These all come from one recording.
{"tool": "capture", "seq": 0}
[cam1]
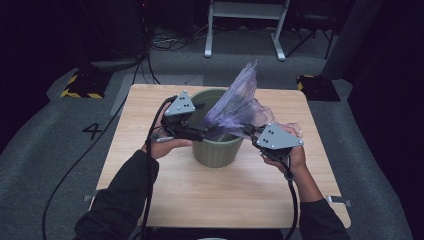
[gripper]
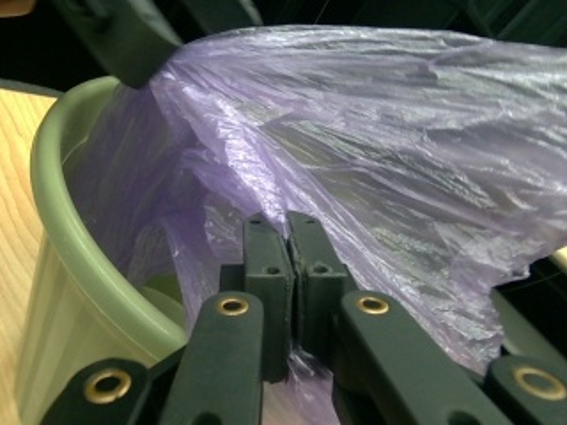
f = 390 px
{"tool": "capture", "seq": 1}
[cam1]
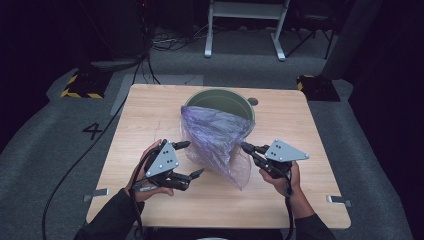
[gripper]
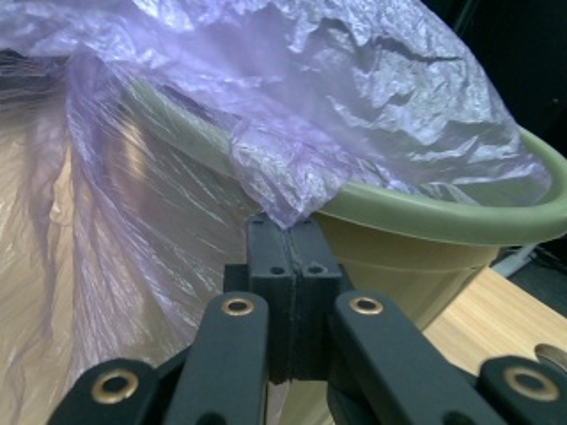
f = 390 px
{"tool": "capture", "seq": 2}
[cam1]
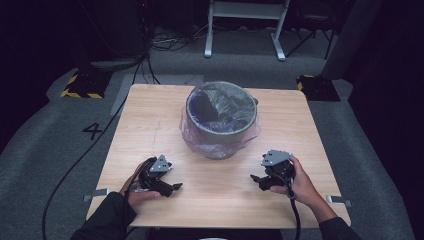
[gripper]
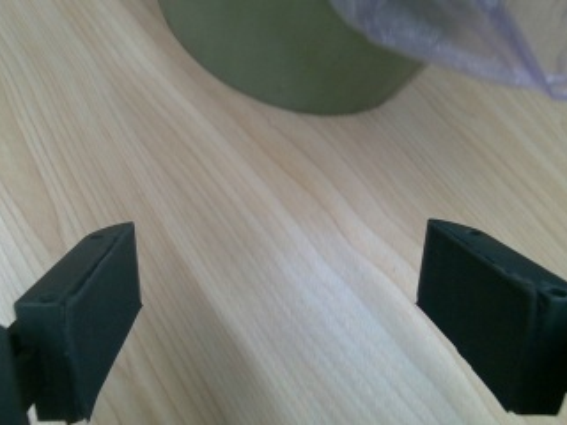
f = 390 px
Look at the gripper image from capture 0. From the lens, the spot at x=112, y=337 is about 129 mm away.
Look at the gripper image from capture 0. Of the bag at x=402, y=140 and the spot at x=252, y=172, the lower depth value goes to the spot at x=252, y=172.
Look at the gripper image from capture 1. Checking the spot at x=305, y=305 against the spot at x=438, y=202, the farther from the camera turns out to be the spot at x=438, y=202.
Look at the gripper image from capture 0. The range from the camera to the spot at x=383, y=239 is 157 mm.
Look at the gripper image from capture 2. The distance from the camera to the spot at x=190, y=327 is 143 mm.
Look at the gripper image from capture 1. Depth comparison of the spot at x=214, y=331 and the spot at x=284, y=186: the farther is the spot at x=284, y=186.
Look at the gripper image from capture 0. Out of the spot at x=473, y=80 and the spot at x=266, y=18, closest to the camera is the spot at x=473, y=80.
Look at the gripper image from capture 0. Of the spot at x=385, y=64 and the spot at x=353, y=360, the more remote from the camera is the spot at x=385, y=64.
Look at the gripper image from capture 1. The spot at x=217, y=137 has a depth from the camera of 102 mm.
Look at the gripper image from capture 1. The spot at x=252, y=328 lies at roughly 62 mm from the camera.
